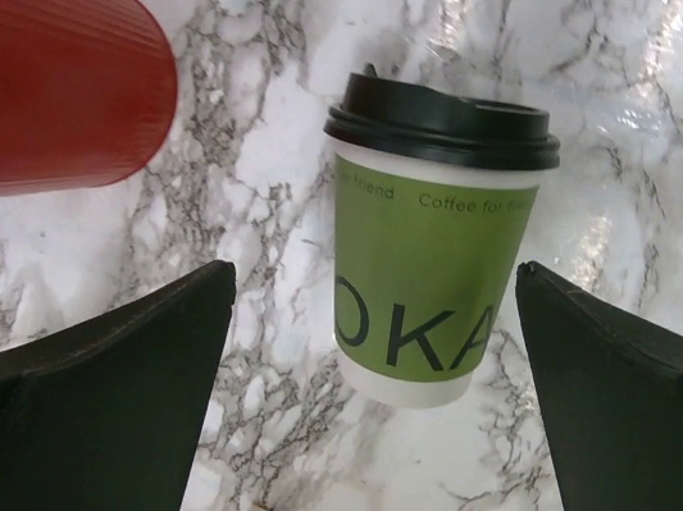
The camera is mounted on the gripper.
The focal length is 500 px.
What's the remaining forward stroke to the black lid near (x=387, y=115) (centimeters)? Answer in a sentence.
For the fingertips to be even with the black lid near (x=387, y=115), the arm must advance 4.6 centimeters.

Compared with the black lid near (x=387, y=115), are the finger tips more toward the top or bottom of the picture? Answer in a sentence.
The finger tips are nearer the bottom of the picture than the black lid near (x=387, y=115).

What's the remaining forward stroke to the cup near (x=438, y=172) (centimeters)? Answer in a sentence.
For the fingertips to be even with the cup near (x=438, y=172), the arm must advance 3.0 centimeters.

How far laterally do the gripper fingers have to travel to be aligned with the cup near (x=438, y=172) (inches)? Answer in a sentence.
For the fingers to line up with the cup near (x=438, y=172), the hand should shift 0.8 inches right.

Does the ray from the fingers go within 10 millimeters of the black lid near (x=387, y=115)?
no

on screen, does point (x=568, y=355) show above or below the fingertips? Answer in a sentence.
In the photo, point (x=568, y=355) is below the fingertips.

